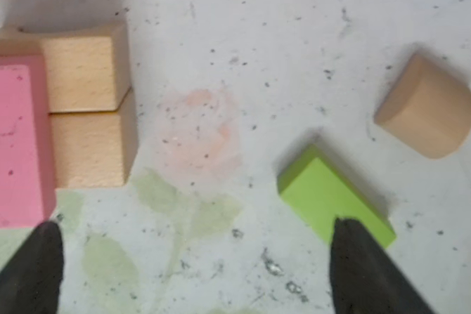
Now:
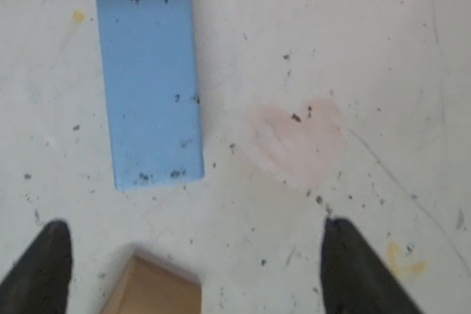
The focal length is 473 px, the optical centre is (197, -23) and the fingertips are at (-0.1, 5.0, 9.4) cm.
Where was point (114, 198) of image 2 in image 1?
[404, 4]
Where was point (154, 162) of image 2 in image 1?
out of view
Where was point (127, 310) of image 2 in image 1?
[422, 84]
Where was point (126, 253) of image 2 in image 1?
[410, 50]
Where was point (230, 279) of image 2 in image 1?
out of view
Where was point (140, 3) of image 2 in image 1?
out of view
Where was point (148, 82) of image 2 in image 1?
out of view
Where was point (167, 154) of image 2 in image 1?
out of view
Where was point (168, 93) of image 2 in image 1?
out of view
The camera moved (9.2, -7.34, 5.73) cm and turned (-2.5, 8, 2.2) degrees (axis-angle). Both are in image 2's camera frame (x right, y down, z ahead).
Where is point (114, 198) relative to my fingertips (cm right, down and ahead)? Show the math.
Match in image 1: (404, 4)
Lens distortion: small
Corrected for the turn = (404, 4) rotated by (2.5, -8, -2.2) degrees = (330, -24)
Parallax in y = -24 - 198 = -222 px
Pixels from centre = -24 - (-23) = -1 px
Depth = (focal length · move down - pixels from centre · move ahead) / parallax = (473 · (-7.34) - (-1) · 5.73) / (-222) = (-3471.82 - (-5.73)) / (-222) = -3466.09 / (-222) = 15.6 cm
Right of the camera ≈ -2.7 cm
Down from the camera ≈ 6.8 cm
Offset = (right, down, depth) - fingertips = (-2.7, 6.8, 15.6) - (-0.1, 5.0, 9.4) = (-2.6, 1.8, 6.2) cm
Would the fingertips close on that exact spot? no
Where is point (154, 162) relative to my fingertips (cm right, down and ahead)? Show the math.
Match in image 1: out of view, so can't triangulate
Estimated depth ≈ 14.9 cm
Right of the camera ≈ -1.4 cm
Down from the camera ≈ 5.4 cm
Offset = (right, down, depth) - fingertips = (-1.4, 5.4, 14.9) - (-0.1, 5.0, 9.4) = (-1.3, 0.4, 5.5) cm
Would the fingertips close on that exact spot? no
